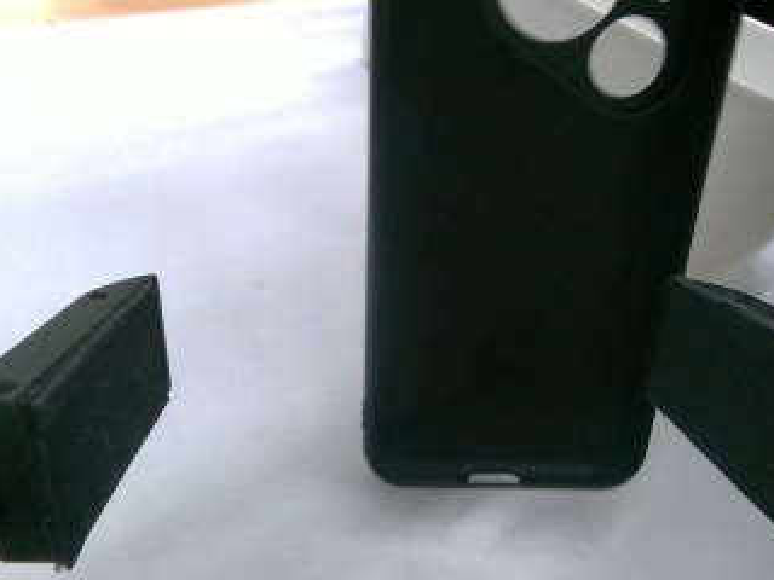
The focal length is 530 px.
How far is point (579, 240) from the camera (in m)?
0.120
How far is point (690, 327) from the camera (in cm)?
8.9
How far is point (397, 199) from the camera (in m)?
0.123
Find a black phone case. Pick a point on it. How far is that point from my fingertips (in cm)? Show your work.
Where the fingertips would meet: at (397, 299), depth ≈ 11.2 cm
Black phone case: at (538, 175), depth ≈ 12.0 cm
Ahead = object depth - fingertip depth = 12.0 - 11.2 = 0.8 cm
Right of the fingertips ≈ 3.3 cm
Down from the fingertips ≈ -2.8 cm
Total distance = sqrt(ahead^2 + right^2 + down^2) = sqrt(0.8^2 + 3.3^2 + (-2.8)^2) = 4.4 cm
